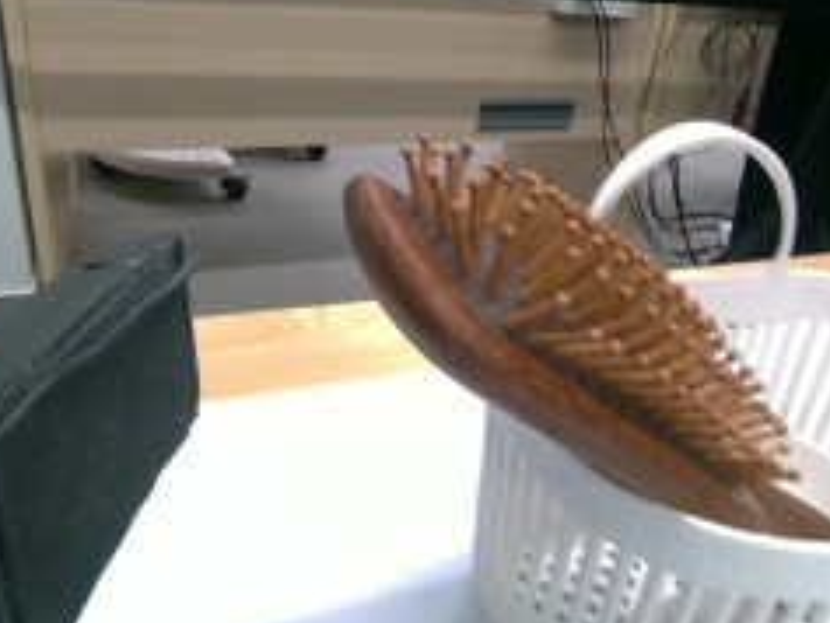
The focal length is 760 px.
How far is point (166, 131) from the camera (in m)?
1.30
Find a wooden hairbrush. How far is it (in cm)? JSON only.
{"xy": [534, 306], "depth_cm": 14.5}
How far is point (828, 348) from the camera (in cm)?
28.4
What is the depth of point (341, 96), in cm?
137.8
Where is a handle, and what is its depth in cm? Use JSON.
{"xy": [695, 134], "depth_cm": 23.7}
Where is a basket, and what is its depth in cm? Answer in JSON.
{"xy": [597, 561], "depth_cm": 18.7}
